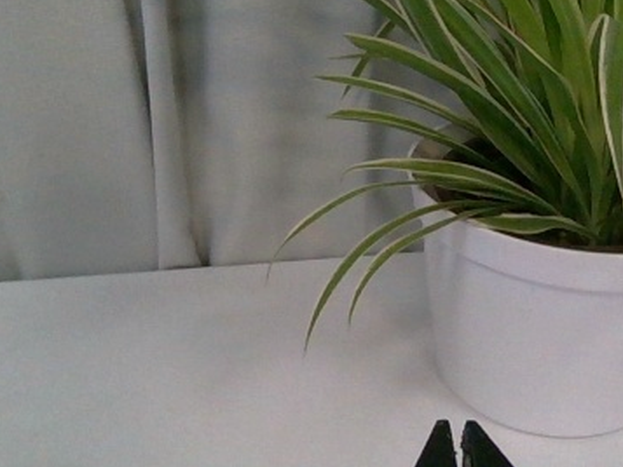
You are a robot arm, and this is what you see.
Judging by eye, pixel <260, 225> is 512 mm from the camera.
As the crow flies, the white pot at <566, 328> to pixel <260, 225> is 260 mm.
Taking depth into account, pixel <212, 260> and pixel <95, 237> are 83 mm apart.
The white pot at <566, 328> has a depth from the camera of 308 mm.
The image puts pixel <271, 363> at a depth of 429 mm.
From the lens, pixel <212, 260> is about 533 mm away.
